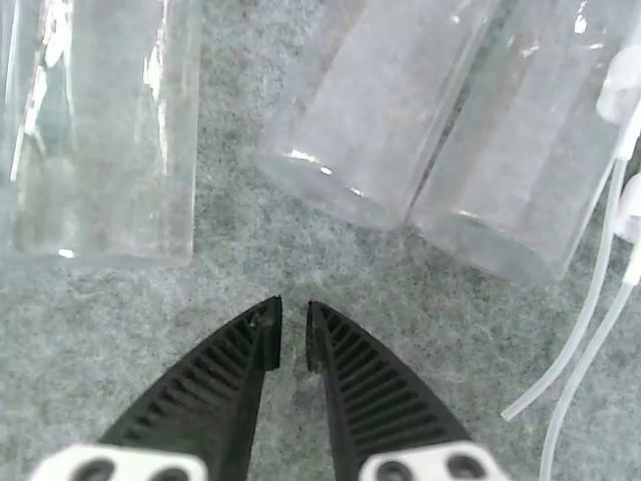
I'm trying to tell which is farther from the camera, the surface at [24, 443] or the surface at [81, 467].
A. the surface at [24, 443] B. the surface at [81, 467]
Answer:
A. the surface at [24, 443]
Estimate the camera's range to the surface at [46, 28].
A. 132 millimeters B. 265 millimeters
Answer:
A. 132 millimeters
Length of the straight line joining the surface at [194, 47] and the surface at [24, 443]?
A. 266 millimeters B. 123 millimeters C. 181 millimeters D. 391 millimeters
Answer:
B. 123 millimeters
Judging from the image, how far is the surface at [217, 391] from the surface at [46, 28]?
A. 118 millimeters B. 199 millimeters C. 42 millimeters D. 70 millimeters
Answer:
A. 118 millimeters
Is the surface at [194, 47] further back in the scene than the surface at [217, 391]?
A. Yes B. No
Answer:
A. Yes
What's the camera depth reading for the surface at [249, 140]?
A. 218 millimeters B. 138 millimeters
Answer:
B. 138 millimeters
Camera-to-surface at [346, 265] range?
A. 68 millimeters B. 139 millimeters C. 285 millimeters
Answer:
B. 139 millimeters
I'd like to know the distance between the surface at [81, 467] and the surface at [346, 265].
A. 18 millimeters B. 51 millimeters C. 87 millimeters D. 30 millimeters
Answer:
C. 87 millimeters
